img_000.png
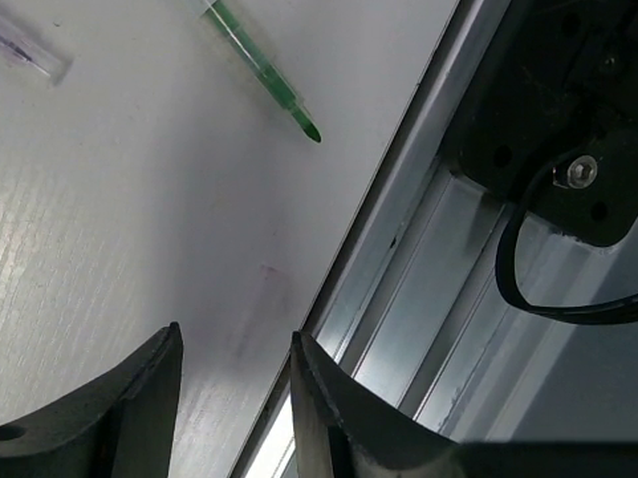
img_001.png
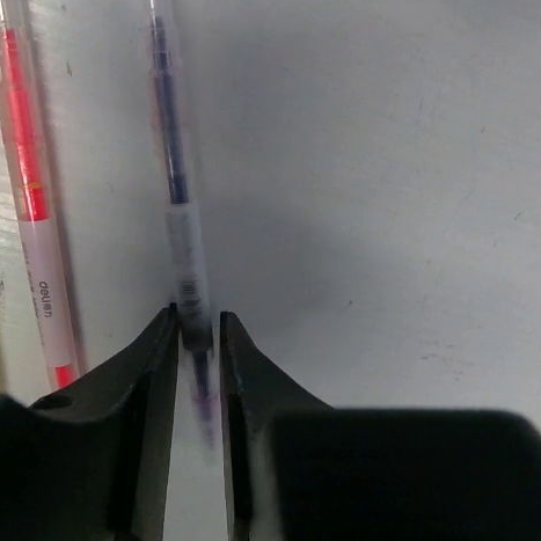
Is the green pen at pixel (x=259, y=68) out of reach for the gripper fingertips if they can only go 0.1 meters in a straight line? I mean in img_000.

no

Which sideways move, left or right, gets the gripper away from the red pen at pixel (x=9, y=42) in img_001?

right

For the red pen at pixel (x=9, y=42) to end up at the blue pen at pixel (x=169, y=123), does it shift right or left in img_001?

right

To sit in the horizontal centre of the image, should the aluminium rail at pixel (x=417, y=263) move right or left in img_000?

left

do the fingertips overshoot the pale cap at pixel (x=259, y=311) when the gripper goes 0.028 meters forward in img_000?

yes

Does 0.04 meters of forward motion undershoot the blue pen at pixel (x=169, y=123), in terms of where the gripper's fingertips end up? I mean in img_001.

no

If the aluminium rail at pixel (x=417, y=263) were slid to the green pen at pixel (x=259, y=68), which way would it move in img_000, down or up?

up

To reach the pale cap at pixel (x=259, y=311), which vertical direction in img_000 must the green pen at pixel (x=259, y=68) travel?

down

